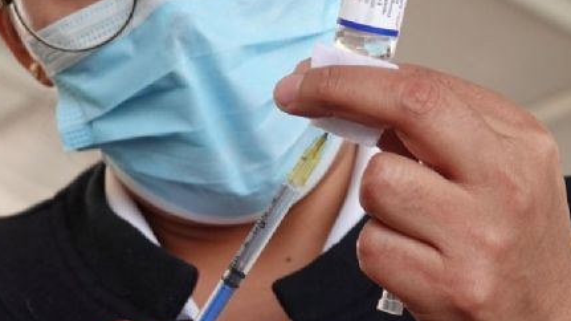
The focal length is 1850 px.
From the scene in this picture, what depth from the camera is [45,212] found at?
153 cm

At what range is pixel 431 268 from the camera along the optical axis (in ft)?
3.09

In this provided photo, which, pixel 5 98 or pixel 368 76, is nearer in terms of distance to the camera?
pixel 368 76

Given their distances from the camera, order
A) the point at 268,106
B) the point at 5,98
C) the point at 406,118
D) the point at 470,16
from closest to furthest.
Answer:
the point at 406,118 < the point at 268,106 < the point at 470,16 < the point at 5,98

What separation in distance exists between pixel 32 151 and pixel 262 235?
617cm

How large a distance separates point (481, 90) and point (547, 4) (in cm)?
446

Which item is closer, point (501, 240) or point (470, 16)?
point (501, 240)

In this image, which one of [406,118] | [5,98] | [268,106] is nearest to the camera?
[406,118]

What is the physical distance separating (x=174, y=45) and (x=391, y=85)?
504 millimetres

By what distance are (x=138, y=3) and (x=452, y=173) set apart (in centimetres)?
53

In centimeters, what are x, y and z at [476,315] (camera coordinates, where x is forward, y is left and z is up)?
(95, -10, -8)

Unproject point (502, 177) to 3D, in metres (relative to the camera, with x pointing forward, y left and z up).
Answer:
(0.95, -0.11, -0.01)

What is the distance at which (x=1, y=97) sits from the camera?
6.82m

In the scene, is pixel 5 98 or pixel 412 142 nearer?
pixel 412 142

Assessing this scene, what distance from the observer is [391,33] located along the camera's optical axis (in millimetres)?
1018

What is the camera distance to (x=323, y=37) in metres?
1.47

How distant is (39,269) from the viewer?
1452mm

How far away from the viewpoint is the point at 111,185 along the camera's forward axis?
1.52m

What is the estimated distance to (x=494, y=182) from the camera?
0.95m

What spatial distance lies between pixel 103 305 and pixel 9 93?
5.47m

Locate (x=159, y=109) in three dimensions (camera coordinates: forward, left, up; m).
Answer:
(1.46, 0.10, 0.04)

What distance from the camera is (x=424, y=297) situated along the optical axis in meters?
0.95

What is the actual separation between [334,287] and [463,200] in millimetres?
409
